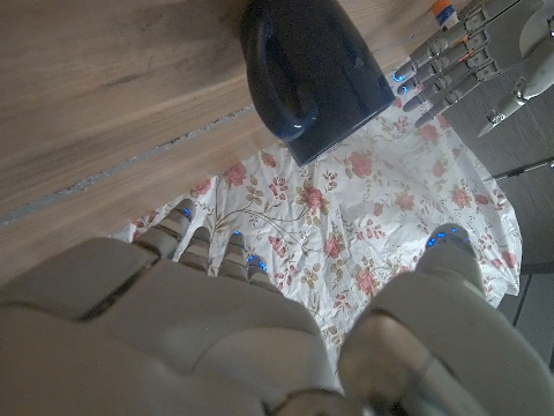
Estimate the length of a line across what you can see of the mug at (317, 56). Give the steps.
Physical size ≈ 7.7 cm
Edge pixels: (252, 100), (357, 30)
Size in the image = √((357 − 252)² + (100 − 30)²) = 126 px
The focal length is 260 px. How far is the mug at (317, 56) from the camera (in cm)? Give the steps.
Depth = focal length × physical size ÷ size in the image = 260 × 7.7 ÷ 126 = 15.9 cm
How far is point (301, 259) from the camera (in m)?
0.623
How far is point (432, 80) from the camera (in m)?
0.388
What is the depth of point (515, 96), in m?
0.334
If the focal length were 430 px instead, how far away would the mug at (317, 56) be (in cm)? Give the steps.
Depth = focal length × physical size ÷ size in the image = 430 × 7.7 ÷ 126 = 26.3 cm
